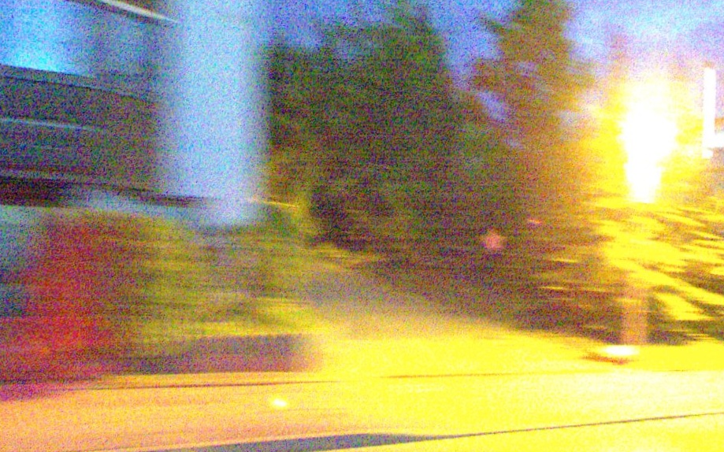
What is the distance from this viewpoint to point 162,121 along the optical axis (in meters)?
12.1

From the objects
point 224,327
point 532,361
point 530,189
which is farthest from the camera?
point 530,189

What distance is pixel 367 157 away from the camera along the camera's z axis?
25.0m

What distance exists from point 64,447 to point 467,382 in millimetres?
6009

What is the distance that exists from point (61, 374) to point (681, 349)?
1097 centimetres

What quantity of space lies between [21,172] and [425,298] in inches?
454

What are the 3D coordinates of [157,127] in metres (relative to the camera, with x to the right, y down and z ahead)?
(-3.04, -1.37, 12.05)

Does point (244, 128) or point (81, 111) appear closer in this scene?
point (81, 111)

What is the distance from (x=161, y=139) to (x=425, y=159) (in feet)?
36.6

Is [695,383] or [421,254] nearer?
[695,383]

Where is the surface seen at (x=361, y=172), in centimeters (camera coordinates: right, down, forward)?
(1, -154, 2422)

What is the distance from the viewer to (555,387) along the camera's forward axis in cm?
1135

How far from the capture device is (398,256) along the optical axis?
2290cm

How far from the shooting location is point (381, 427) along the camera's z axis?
7.97 metres

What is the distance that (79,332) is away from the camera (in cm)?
896

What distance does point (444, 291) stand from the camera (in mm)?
19783

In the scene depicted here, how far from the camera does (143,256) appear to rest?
9.18 m

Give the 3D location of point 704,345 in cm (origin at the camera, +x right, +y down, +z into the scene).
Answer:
(685, 227, 1494)

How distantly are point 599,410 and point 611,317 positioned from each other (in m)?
5.20

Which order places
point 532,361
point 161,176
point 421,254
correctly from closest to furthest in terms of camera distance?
point 161,176, point 532,361, point 421,254

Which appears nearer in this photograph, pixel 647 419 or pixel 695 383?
pixel 647 419

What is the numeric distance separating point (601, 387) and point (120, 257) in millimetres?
7094

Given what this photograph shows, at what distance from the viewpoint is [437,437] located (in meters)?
8.02
